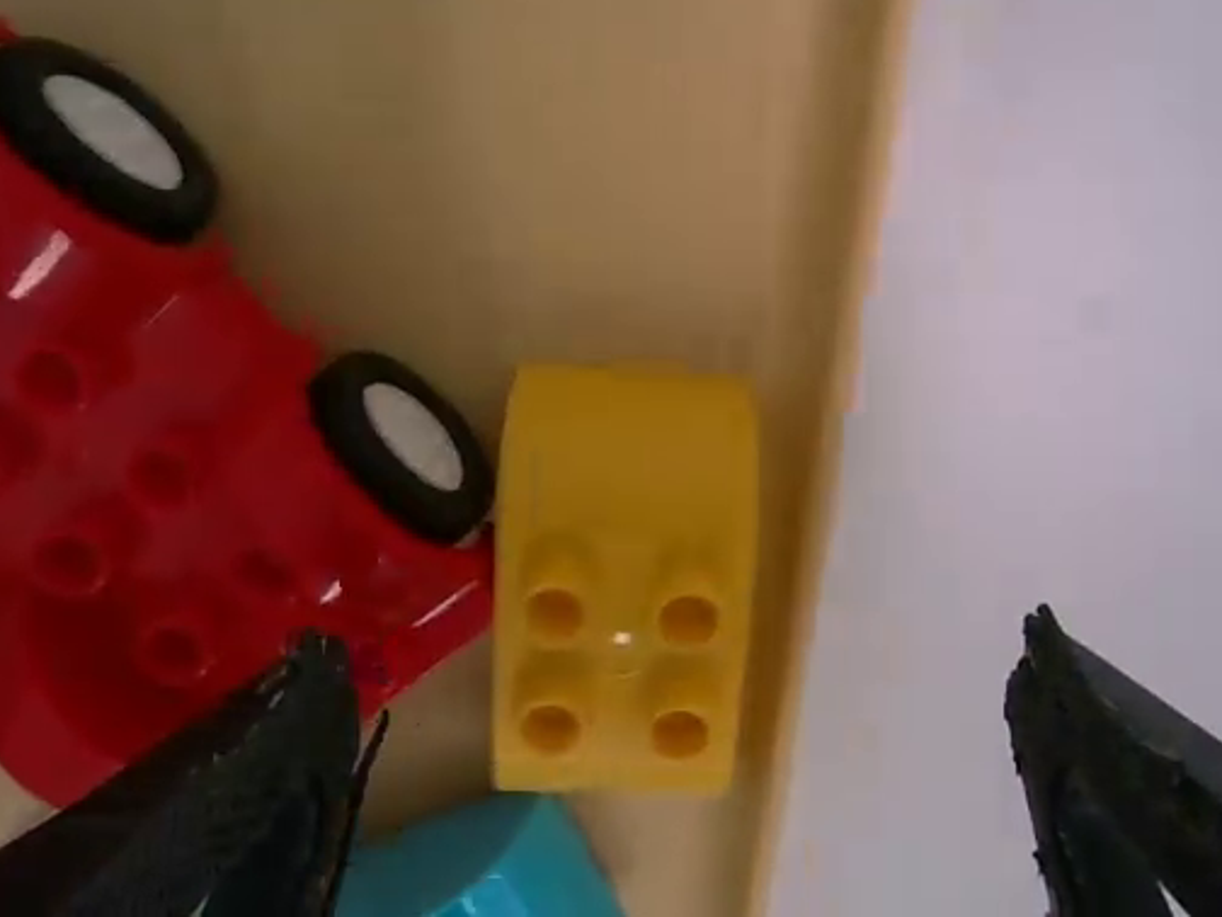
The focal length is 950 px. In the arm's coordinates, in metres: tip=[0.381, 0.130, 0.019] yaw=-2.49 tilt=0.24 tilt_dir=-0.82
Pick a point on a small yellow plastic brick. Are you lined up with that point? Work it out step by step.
Small yellow plastic brick: pixel (626, 466)
Spot straight below the gripper: (678, 591)
Gap right in the picture ≈ -0.006 m
Gap up in the picture ≈ 0.015 m
Picture right, in the arm's axes = (cos(yaw), sin(yaw)) = (cos(-2.49), sin(-2.49)) = (-0.795, -0.606)
Picture up, in the arm's axes = (-sin(yaw), cos(yaw)) = (0.606, -0.795)
Move = gap right × picture right + gap up × picture up = -0.006 × (-0.795, -0.606) + 0.015 × (0.606, -0.795) = (0.014, -0.008) m
Goal = tip + move = (0.381, 0.130) + (0.014, -0.008) = (0.395, 0.122) m
Distance to move = √(0.014² + (-0.008)²) = 0.016 m
Lined up (within 0.02 m)? 0.016 < 0.02, so yes
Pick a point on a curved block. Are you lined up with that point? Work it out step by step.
Curved block: pixel (507, 855)
Spot straight below the gripper: (678, 591)
Gap right in the picture ≈ -0.025 m
Gap up in the picture ≈ -0.044 m
Picture right, in the arm's axes = (cos(yaw), sin(yaw)) = (cos(-2.49), sin(-2.49)) = (-0.795, -0.606)
Picture up, in the arm's axes = (-sin(yaw), cos(yaw)) = (0.606, -0.795)
Move = gap right × picture right + gap up × picture up = -0.025 × (-0.795, -0.606) + (-0.044) × (0.606, -0.795) = (-0.007, 0.050) m
Goal = tip + move = (0.381, 0.130) + (-0.007, 0.050) = (0.374, 0.180) m
Distance to move = √((-0.007)² + 0.050²) = 0.050 m
Lined up (within 0.02 m)? 0.050 ≥ 0.02, so no
